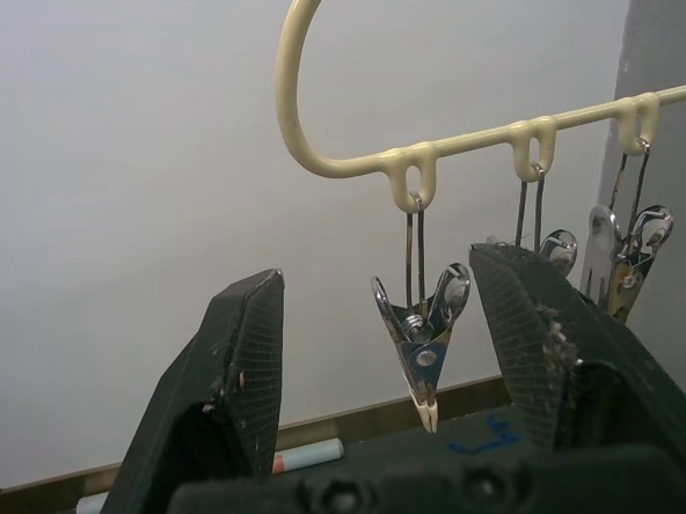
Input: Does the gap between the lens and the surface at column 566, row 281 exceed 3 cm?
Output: Yes.
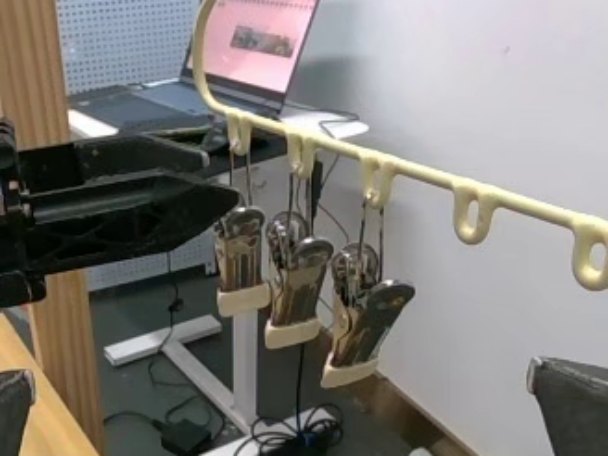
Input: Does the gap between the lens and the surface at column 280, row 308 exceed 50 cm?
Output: No.
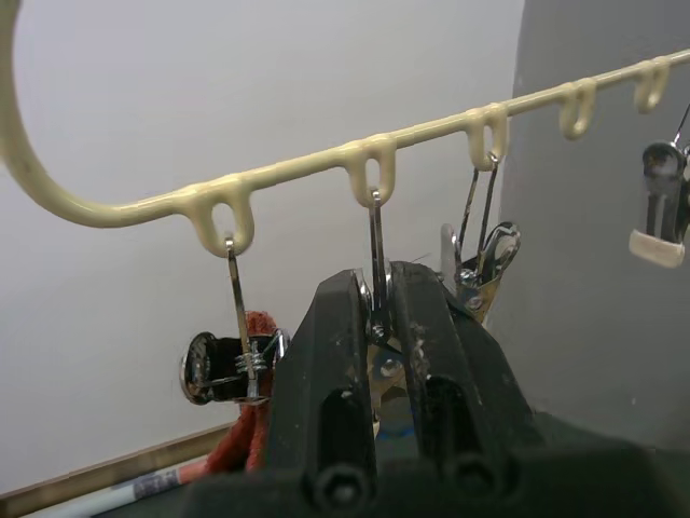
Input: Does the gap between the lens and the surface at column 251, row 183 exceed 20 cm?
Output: No.
